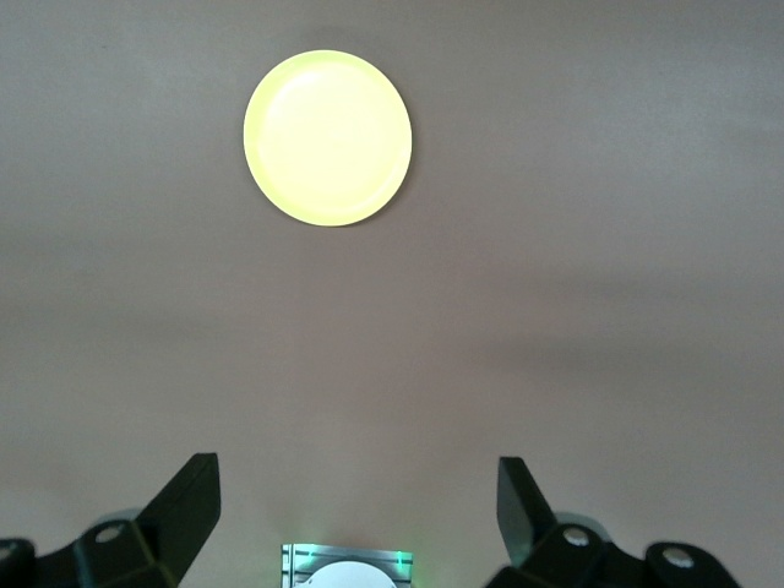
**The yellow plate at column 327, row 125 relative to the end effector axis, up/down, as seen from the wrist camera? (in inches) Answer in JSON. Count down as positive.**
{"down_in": -8.1}

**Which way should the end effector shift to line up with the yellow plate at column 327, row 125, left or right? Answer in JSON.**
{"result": "left"}

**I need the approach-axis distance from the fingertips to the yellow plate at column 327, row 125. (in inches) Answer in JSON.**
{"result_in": 15.4}

